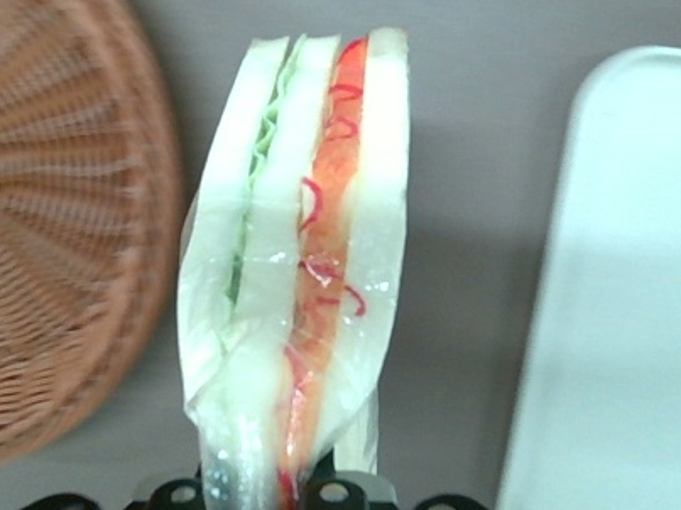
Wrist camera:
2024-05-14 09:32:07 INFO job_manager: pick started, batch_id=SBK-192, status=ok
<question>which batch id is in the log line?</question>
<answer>The batch id is SBK-192.</answer>
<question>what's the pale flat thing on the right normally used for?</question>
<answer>holding or carrying items</answer>
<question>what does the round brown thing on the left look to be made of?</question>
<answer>It looks like woven wicker or rattan.</answer>
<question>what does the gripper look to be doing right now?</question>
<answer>holding a wrapped sandwich</answer>
<question>hey which is further back, the sandwich at (298, 265) or the spot at pixel (639, 5)</question>
<answer>The spot at pixel (639, 5)</answer>
